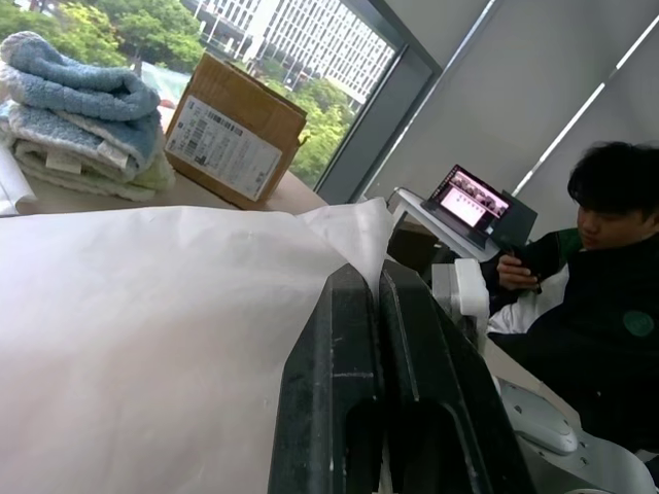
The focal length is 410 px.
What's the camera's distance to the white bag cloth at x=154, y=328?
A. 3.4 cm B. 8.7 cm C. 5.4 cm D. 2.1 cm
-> B. 8.7 cm
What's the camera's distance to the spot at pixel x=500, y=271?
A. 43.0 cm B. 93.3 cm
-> B. 93.3 cm
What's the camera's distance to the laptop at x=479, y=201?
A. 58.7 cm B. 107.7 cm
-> B. 107.7 cm
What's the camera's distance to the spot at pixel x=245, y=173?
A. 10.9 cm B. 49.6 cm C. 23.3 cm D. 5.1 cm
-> B. 49.6 cm
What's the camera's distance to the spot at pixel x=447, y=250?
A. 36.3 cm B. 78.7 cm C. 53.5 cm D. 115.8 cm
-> D. 115.8 cm
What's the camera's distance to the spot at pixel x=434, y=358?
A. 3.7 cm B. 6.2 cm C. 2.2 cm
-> B. 6.2 cm
